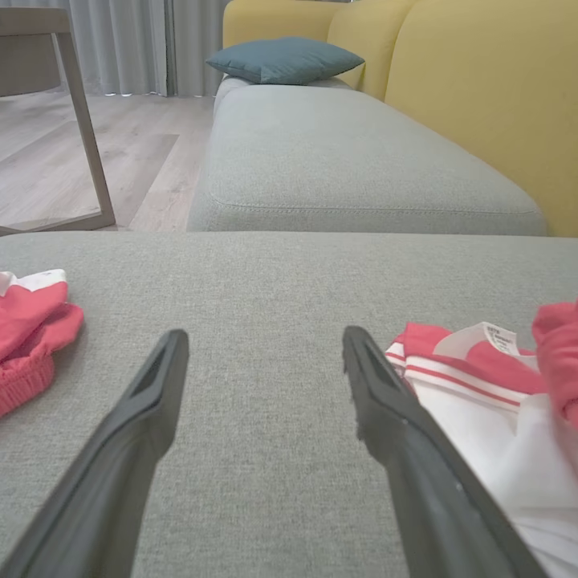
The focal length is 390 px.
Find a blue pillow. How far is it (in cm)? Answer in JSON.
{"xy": [286, 61], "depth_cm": 145.9}
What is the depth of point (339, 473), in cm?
18.2
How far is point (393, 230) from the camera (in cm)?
58.2
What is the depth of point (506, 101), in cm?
76.3
